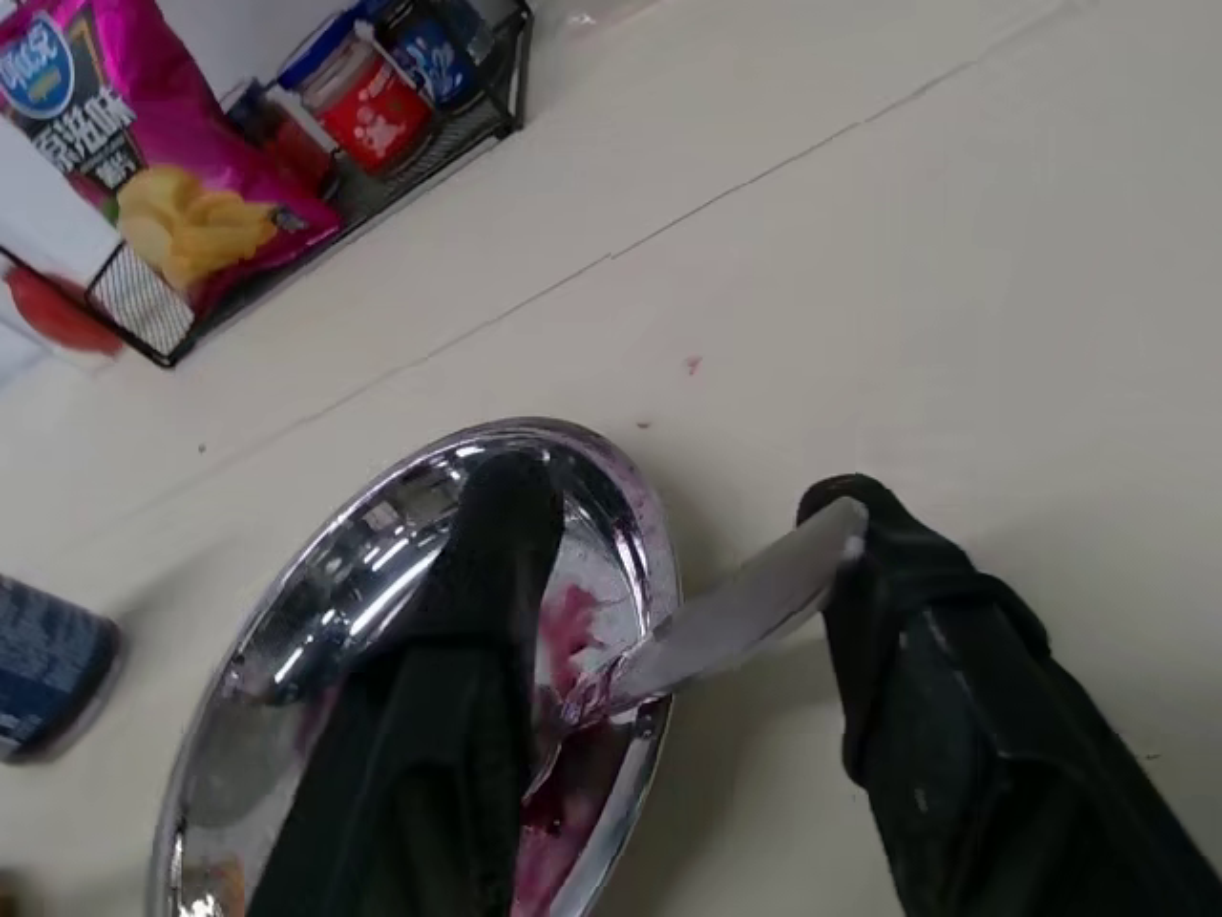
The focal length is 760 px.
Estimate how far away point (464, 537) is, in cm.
8.3
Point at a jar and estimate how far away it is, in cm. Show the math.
Position in the image: (363, 104)
Edges: (326, 130), (391, 67)
Span in pixels = √((391 − 326)² + (130 − 67)²) = 91 px
True span ≈ 5.3 cm
Depth = focal length × true span / span in pixels = 760 × 5.3 / 91 = 44.3 cm
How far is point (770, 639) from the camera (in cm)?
8.4
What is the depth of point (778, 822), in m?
0.119
